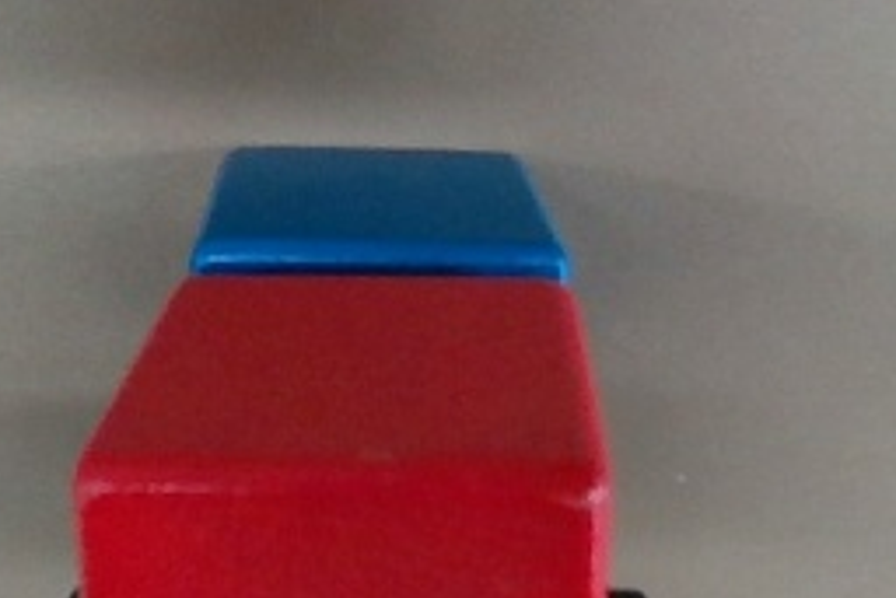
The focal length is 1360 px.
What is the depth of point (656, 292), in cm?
22.9
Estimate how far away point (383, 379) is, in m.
0.142
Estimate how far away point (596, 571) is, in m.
0.126
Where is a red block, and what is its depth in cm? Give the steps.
Location: (344, 480)
Endpoints: (85, 585), (603, 585)
Apparent size = 603 − 85 = 518 px
Physical size ≈ 4.8 cm
Distance = focal length × physical size / apparent size = 1360 × 4.8 / 518 = 12.6 cm
